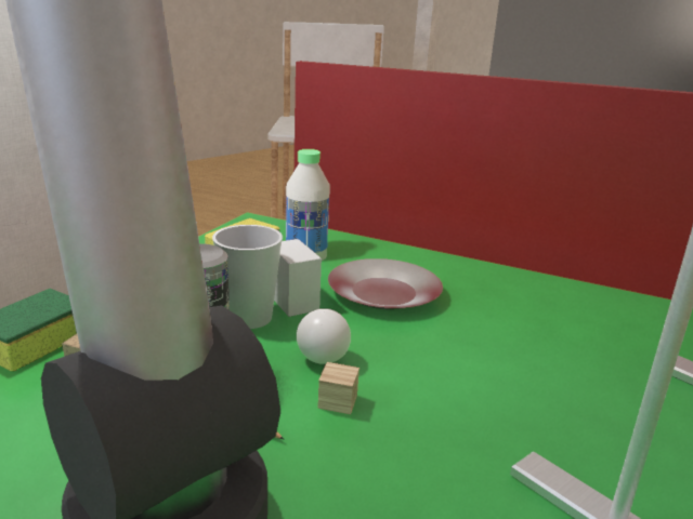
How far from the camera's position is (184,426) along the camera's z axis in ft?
1.185

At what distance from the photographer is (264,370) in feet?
1.325

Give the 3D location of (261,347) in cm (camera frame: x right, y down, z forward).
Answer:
(-5.7, 5.9, 40.8)

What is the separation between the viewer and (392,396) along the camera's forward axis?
602 mm

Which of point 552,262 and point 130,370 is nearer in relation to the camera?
point 130,370

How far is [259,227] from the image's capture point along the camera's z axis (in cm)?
72.1

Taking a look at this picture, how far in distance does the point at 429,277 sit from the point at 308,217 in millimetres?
186

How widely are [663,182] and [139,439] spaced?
2.922ft

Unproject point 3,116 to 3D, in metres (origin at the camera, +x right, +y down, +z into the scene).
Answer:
(-0.545, -0.228, 0.949)

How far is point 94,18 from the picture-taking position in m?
0.309

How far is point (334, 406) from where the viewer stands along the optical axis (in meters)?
0.572

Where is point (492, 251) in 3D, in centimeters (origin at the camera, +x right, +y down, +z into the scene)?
(25.8, -1.4, 111.6)

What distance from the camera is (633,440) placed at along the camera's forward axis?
1.416 ft

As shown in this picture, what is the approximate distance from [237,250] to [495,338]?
1.015 feet

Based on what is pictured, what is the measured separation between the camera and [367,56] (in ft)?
8.559

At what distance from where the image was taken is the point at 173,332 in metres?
0.361

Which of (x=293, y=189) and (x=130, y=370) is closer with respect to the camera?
(x=130, y=370)

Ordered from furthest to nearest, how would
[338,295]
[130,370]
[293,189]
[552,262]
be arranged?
[552,262] > [293,189] > [338,295] > [130,370]

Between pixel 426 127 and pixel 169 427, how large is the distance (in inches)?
33.09

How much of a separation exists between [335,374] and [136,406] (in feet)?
0.830

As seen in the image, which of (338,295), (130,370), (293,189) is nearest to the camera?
(130,370)

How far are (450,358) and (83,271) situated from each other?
43.1 centimetres
